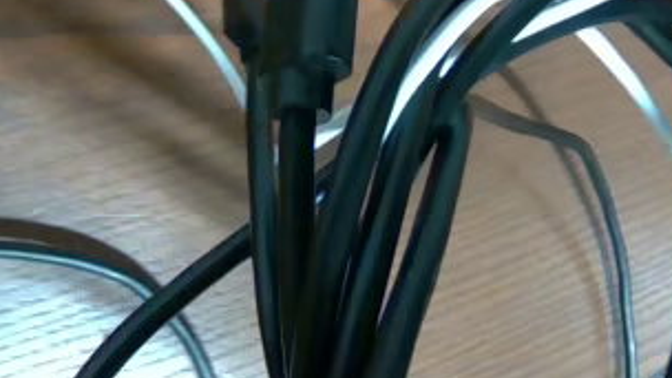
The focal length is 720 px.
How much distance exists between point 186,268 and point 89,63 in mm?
59

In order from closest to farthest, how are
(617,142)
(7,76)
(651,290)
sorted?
(7,76)
(617,142)
(651,290)

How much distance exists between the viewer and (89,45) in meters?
0.18

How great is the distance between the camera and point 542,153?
26.9 cm

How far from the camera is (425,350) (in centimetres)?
25.4

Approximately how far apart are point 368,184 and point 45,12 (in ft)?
0.41

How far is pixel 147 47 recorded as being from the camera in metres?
0.19

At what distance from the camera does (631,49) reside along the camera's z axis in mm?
284

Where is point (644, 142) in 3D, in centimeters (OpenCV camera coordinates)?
(12.6, -1.9, 29.6)

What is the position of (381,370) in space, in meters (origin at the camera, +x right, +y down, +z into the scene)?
(0.005, 0.021, 0.084)

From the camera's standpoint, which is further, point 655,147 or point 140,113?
point 655,147

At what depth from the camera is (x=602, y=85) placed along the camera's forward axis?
0.28 meters

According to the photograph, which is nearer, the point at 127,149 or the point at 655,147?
the point at 127,149

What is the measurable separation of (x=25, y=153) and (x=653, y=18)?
0.480 feet

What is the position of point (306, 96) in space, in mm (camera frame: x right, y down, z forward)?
(-4, -12, 93)

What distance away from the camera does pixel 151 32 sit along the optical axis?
0.19 meters

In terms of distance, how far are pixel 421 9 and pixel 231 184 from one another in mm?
122

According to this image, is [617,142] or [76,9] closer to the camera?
[76,9]

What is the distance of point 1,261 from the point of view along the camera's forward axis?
0.594 ft

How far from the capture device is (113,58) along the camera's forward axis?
0.19 metres

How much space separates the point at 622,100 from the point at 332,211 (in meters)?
0.23

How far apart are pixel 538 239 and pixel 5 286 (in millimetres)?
185

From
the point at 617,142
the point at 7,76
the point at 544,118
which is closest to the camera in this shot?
the point at 7,76
